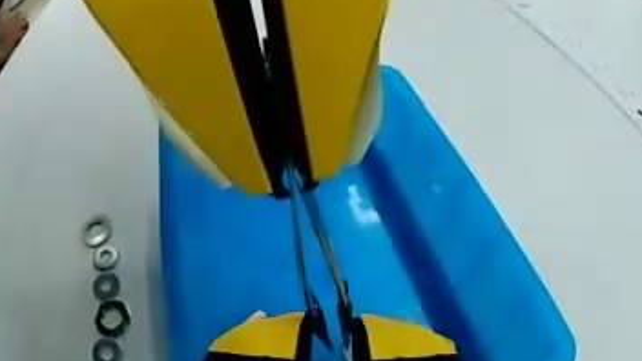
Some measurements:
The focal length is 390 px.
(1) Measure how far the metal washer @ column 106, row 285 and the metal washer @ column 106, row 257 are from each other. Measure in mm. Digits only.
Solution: 16
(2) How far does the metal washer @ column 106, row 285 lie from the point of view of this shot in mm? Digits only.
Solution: 157
